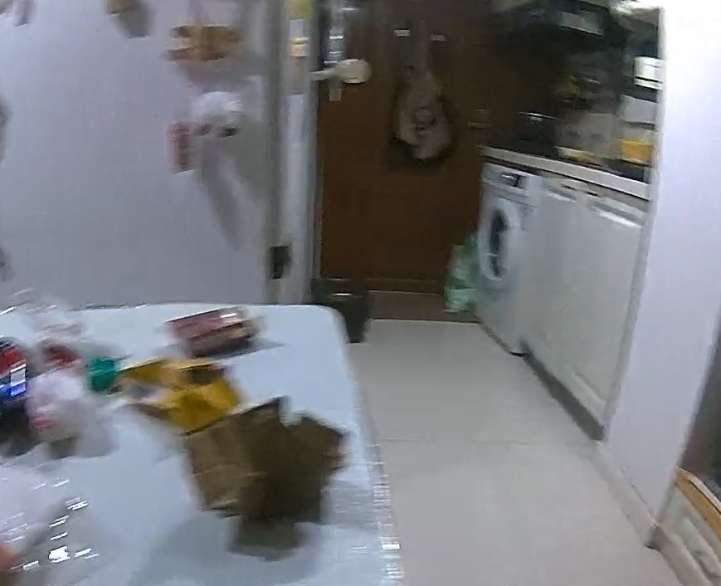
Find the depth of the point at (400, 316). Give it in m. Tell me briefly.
Its depth is about 3.19 meters.
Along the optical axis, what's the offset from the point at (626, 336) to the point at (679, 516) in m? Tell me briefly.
Estimated -0.43 meters.
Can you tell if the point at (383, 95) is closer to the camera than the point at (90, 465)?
no
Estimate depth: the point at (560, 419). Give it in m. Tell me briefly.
Approximately 2.20 meters.
